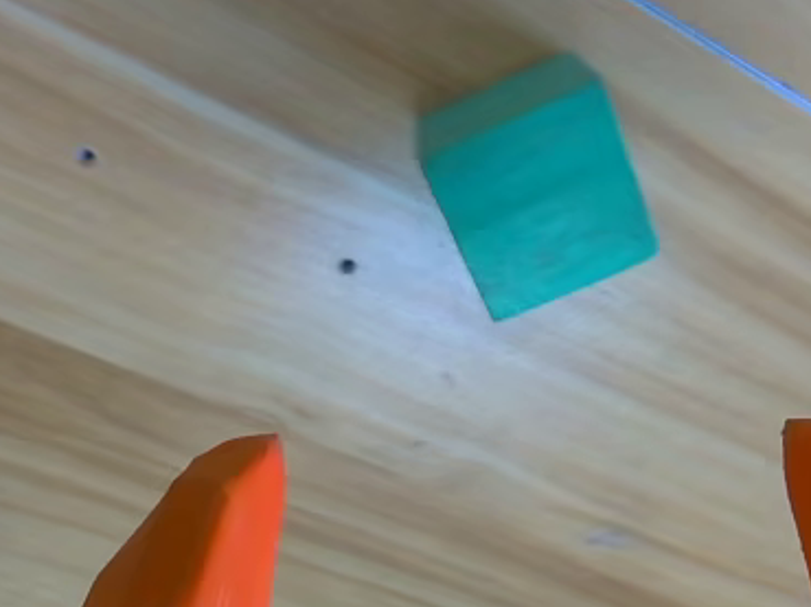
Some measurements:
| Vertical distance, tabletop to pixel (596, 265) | 4.1 centimeters |
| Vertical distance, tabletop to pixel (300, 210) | 0.0 centimeters |
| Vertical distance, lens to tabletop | 21.6 centimeters |
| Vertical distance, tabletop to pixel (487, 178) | 4.1 centimeters |
